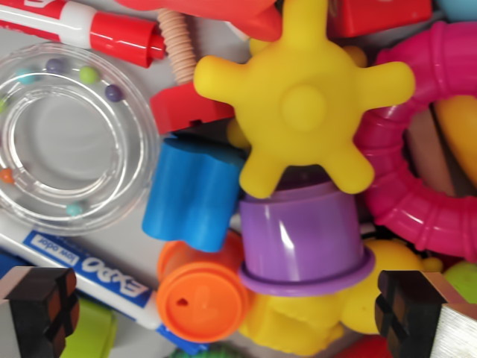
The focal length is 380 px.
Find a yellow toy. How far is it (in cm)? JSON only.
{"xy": [300, 97], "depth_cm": 11.8}
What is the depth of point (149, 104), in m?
0.171
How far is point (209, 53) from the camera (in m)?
0.165
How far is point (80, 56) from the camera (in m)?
0.164
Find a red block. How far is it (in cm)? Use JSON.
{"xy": [353, 18], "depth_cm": 13.5}
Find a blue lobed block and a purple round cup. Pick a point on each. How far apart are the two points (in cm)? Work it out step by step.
Blue lobed block: pixel (196, 188), depth ≈ 15.5 cm
Purple round cup: pixel (305, 250), depth ≈ 14.5 cm
Gap across the image ≈ 4.9 cm
Depth gap = 15.5 - 14.5 = 1.0 cm
Straight-line distance = √(gap across the image² + depth gap²) = √(4.9² + 1.0²) = 5.0 cm
